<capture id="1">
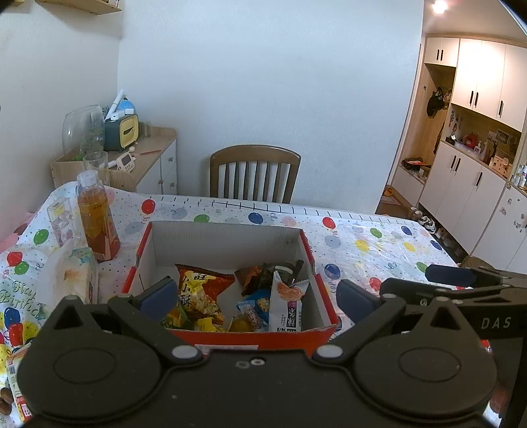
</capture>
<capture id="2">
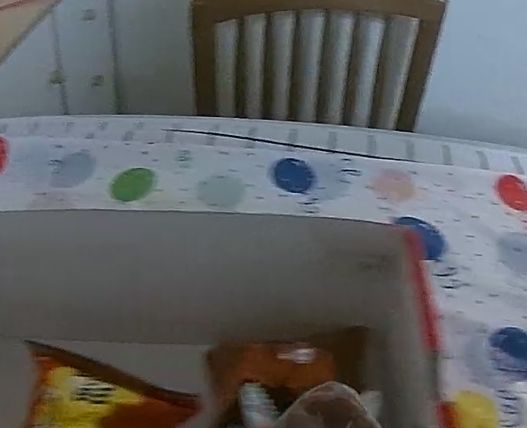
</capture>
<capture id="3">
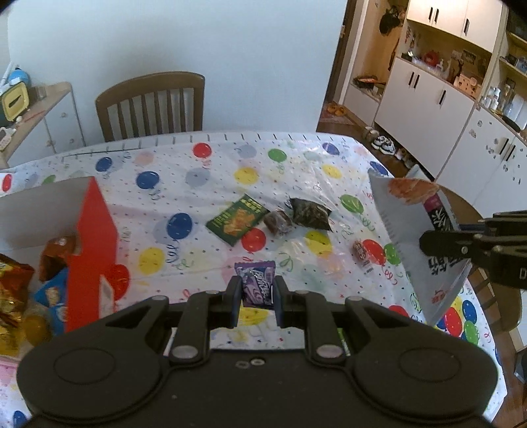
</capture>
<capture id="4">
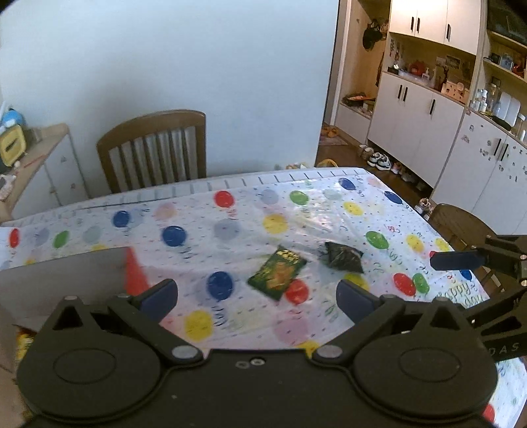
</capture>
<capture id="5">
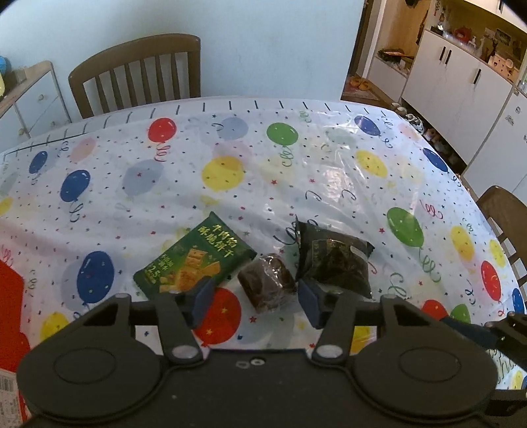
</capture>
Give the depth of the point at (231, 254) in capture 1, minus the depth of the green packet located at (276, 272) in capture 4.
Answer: 11.4 cm
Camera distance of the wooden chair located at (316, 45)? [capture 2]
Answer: 105.9 cm
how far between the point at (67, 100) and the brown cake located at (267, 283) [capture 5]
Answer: 114.2 cm
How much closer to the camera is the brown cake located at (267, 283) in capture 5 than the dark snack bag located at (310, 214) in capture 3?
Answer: 20.2 cm
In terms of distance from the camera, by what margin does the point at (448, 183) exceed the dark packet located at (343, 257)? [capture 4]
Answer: 121.3 cm
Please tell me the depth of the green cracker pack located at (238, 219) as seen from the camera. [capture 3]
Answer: 35.2 cm
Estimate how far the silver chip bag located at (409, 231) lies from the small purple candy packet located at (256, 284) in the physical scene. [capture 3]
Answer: 12.3 cm
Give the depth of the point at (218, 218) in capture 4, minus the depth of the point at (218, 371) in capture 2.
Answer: 8.2 cm
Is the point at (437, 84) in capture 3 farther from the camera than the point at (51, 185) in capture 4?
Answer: Yes
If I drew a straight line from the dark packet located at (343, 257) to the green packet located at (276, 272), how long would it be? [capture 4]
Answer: 10.6 cm
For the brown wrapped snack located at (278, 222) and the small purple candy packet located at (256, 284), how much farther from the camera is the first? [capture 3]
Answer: 19.3 cm
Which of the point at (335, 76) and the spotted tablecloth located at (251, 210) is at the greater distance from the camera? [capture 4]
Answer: The point at (335, 76)
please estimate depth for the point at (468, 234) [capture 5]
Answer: 22.3 cm
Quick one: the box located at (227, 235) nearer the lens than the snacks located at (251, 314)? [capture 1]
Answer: No
